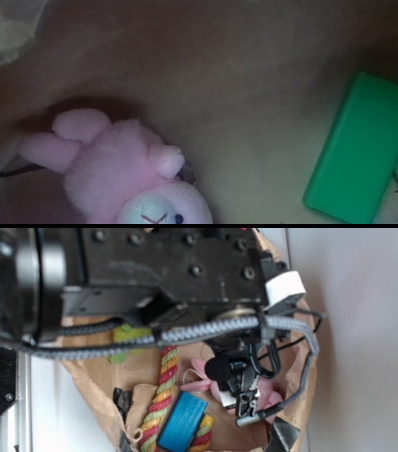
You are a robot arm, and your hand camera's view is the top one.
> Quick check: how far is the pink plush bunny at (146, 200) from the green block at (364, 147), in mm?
Roughly 88 mm
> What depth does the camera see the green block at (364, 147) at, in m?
Roughly 0.134 m
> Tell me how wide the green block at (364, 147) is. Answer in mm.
Roughly 29 mm
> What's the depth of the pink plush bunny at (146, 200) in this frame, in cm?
Roughly 11.7 cm
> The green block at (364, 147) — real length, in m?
Roughly 0.059 m
